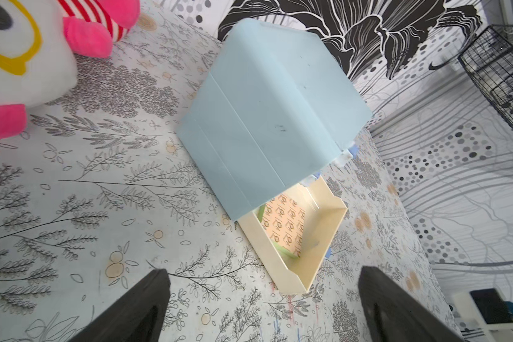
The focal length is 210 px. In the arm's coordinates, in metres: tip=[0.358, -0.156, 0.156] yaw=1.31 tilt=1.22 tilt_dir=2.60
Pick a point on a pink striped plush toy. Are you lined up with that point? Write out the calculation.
Pink striped plush toy: pixel (35, 18)
Spot straight below the gripper: (164, 303)
Error right in the image ≈ -0.165 m
Error up in the image ≈ 0.162 m
Image right, in the arm's axes = (cos(yaw), sin(yaw)) = (cos(1.31), sin(1.31)) = (0.258, 0.966)
Image up, in the arm's axes = (-sin(yaw), cos(yaw)) = (-0.966, 0.258)
Move = error right × image right + error up × image up = -0.165 × (0.258, 0.966) + 0.162 × (-0.966, 0.258) = (-0.199, -0.118) m
Goal = tip + move = (0.358, -0.156) + (-0.199, -0.118) = (0.159, -0.274) m
Distance to move = √((-0.199)² + (-0.118)²) = 0.231 m
Lined up (within 0.02 m)? 0.231 ≥ 0.02, so no
